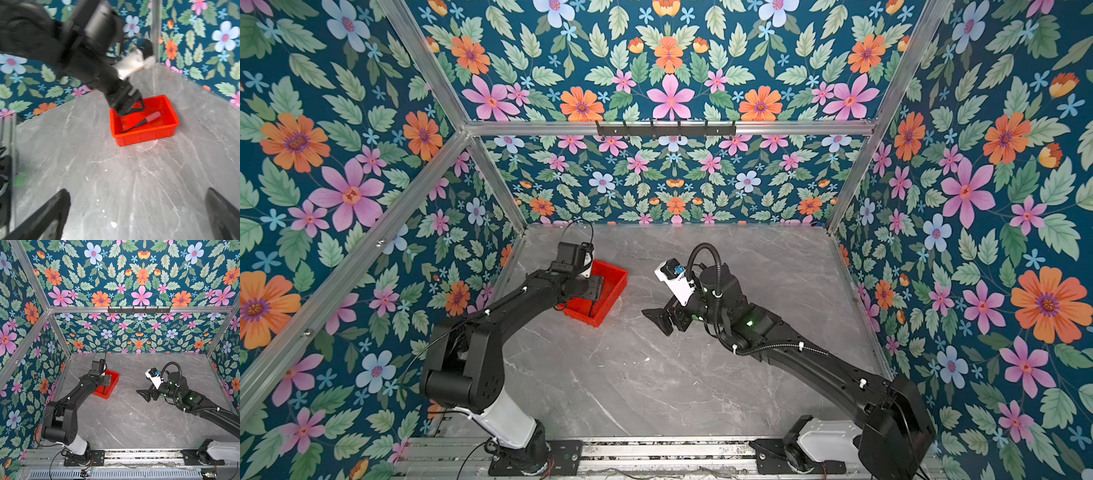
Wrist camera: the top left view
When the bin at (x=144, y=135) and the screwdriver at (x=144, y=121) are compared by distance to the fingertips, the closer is the bin.
